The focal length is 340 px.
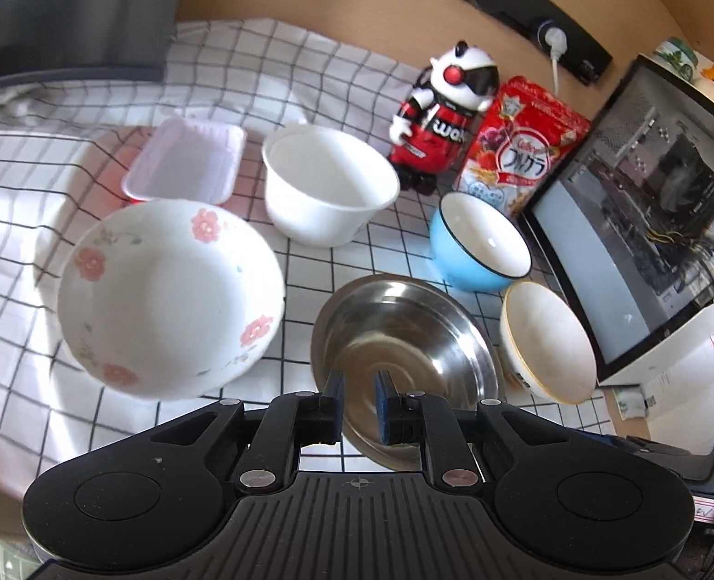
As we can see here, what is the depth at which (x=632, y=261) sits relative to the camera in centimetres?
37.6

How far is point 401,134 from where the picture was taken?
0.420 metres

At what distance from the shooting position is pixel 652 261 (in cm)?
34.1

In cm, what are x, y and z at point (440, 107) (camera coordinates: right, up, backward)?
(10.9, 24.0, -39.9)

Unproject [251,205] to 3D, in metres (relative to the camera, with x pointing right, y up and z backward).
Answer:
(-0.119, 0.096, -0.369)

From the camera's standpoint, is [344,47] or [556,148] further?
[556,148]

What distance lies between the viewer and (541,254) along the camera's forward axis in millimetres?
573

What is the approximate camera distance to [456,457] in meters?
0.066

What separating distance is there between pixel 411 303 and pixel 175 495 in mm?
275

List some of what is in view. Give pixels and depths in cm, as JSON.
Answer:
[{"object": "steel bowl", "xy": [403, 342], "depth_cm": 32.3}, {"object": "deep white bowl", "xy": [330, 186], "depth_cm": 42.1}, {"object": "yellow-rimmed bowl", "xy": [546, 342], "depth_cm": 36.9}, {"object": "pink tray", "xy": [188, 163], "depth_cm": 37.0}, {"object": "cereal bag", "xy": [518, 144], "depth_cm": 44.0}, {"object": "computer case", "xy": [642, 213], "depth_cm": 37.6}]

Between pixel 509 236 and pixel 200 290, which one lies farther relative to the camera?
pixel 509 236

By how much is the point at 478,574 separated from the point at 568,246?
579 mm

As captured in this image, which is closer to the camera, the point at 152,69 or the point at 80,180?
the point at 80,180

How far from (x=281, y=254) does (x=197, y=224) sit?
0.092 meters

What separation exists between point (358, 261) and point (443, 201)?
125 mm

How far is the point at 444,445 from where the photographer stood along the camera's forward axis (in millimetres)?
72

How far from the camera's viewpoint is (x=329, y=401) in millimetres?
103

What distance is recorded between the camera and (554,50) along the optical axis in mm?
354
